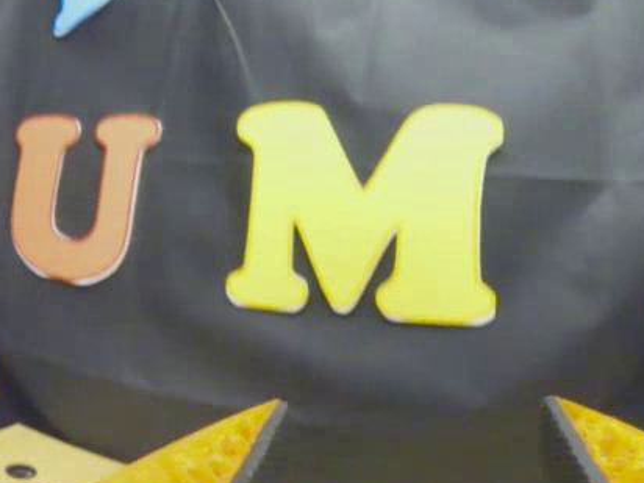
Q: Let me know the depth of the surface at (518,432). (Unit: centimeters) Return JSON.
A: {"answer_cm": 56.6}
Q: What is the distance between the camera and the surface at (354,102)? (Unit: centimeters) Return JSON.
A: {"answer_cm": 59.9}
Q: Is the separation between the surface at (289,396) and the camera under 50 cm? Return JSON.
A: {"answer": false}
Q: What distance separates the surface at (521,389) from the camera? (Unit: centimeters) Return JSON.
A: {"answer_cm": 56.1}
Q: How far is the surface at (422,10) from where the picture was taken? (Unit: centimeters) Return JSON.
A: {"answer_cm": 59.2}
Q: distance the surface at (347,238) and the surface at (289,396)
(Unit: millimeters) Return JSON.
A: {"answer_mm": 243}
